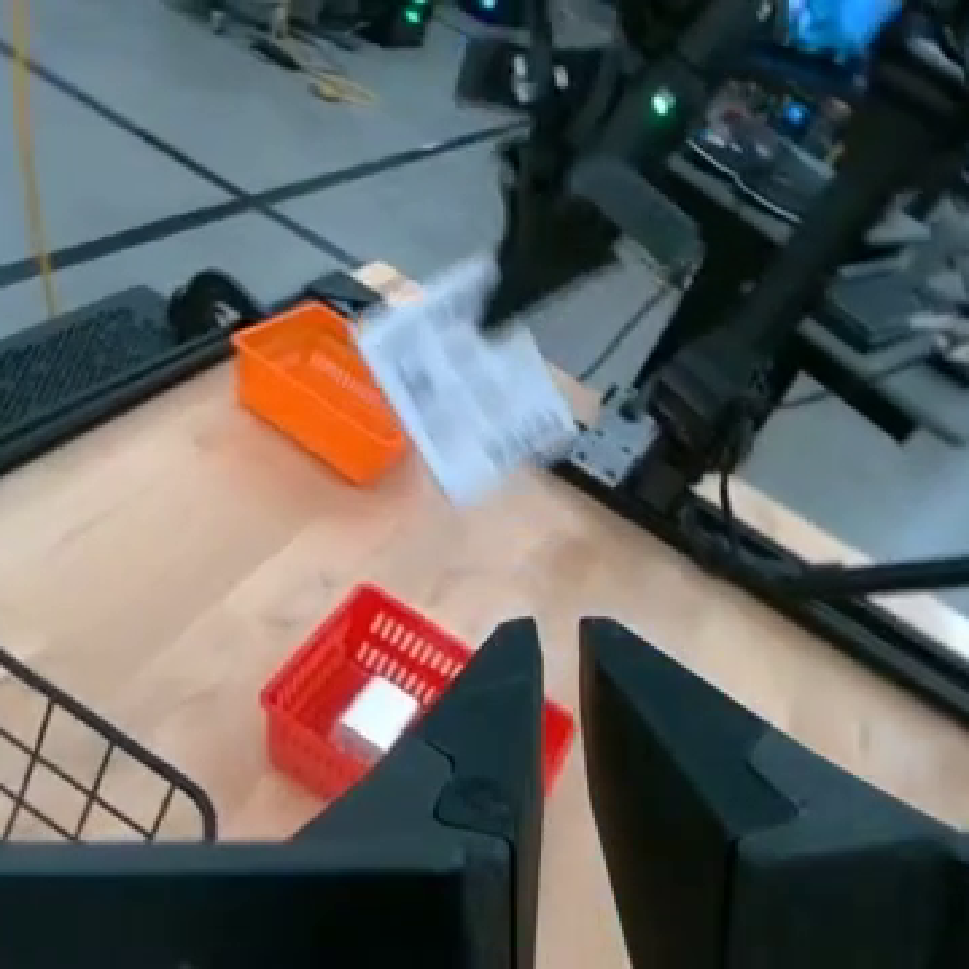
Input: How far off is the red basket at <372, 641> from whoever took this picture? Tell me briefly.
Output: Roughly 0.530 m from the viewpoint.
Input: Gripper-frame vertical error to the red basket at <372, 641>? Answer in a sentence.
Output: The gripper's vertical error to the red basket at <372, 641>, expressed in its own frame, is 0.210 m down.
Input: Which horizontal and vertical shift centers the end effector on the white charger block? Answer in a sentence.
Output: Move 0.065 m left and 0.230 m down to align with the white charger block.
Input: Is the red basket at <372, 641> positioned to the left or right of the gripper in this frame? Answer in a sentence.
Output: It's left for the red basket at <372, 641>.
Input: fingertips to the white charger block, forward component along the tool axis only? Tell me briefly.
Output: About 0.324 m along the axis.
